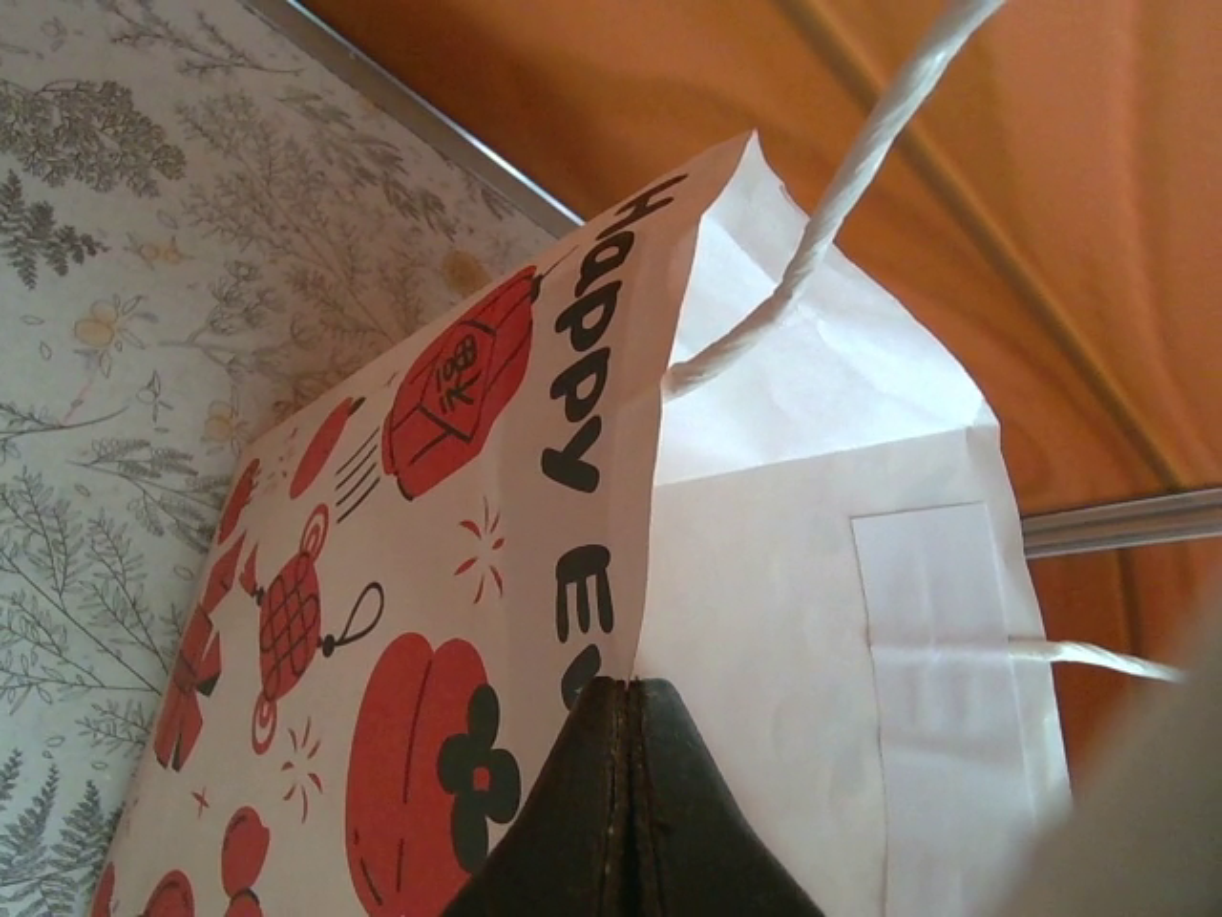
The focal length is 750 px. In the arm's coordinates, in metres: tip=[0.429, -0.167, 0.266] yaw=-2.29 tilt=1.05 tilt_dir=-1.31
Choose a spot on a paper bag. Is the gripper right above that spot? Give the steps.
Paper bag: at (489, 526)
Spot straight below the gripper: (340, 716)
Gap right in the picture ≈ 0.007 m
Gap up in the picture ≈ 0.034 m
Picture right, in the arm's axes = (cos(yaw), sin(yaw)) = (cos(-2.29), sin(-2.29)) = (-0.659, -0.752)
Picture up, in the arm's axes = (-sin(yaw), cos(yaw)) = (0.752, -0.659)
Move = gap right × picture right + gap up × picture up = 0.007 × (-0.659, -0.752) + 0.034 × (0.752, -0.659) = (0.021, -0.028) m
Target = tip + move = (0.429, -0.167) + (0.021, -0.028) = (0.450, -0.195) m
Distance to move = √(0.021² + (-0.028)²) = 0.035 m
Lined up (within 0.02 m)? 0.035 ≥ 0.02, so no
